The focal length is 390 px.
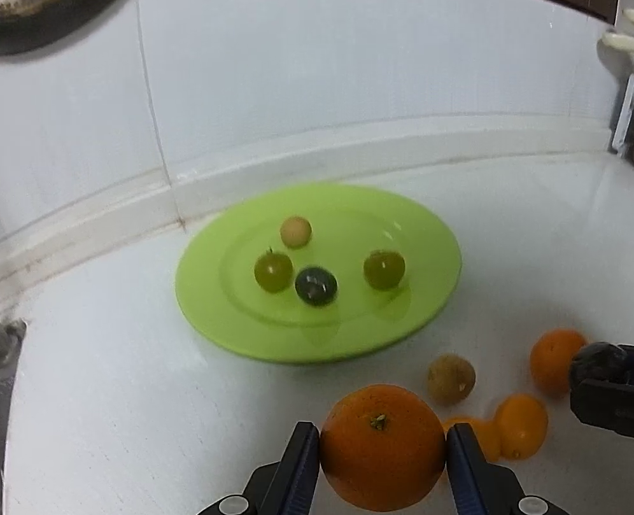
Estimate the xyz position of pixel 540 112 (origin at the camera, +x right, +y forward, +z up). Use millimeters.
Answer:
(321, 498, 237)

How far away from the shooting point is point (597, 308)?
9.93 inches

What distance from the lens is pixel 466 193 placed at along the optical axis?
40.8cm

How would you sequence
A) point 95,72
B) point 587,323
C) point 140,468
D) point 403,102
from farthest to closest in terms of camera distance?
point 403,102 → point 95,72 → point 587,323 → point 140,468

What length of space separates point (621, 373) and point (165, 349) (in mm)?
275

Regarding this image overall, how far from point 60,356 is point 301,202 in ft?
0.846

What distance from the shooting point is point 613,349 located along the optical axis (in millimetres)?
127

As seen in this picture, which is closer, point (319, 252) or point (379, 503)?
point (379, 503)

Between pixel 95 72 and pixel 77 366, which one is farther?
pixel 95 72

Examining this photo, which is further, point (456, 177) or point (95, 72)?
point (456, 177)

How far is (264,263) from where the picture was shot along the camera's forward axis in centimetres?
28.1

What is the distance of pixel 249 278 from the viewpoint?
0.991ft

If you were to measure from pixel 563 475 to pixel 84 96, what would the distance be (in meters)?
0.475

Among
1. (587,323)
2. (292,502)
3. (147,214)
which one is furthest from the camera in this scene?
(147,214)

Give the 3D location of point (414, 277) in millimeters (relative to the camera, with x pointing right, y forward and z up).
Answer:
(71, 279, -14)

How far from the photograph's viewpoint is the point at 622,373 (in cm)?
12.4

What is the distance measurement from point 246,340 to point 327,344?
0.166 feet

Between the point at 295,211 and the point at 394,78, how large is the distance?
0.196 m

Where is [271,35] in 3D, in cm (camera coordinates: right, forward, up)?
(-5.3, 34.3, 22.1)

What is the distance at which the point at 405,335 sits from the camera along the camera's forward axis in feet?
0.738

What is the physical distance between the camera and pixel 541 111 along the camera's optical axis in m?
0.496

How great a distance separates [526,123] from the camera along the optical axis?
492 mm

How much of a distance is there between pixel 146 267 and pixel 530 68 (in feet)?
1.762
